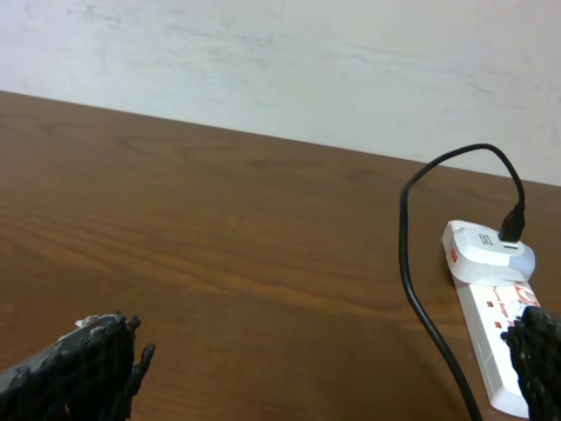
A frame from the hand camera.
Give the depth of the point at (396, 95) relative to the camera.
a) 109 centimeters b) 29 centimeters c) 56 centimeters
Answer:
c)
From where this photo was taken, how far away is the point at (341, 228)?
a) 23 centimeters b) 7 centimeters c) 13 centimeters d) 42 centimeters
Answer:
d)
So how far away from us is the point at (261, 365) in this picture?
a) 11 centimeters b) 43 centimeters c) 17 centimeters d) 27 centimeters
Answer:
d)
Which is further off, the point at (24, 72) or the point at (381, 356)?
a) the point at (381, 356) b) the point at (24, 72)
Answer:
b)
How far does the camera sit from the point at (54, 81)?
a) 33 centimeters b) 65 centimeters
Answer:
b)
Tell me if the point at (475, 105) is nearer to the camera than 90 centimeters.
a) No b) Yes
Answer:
b)
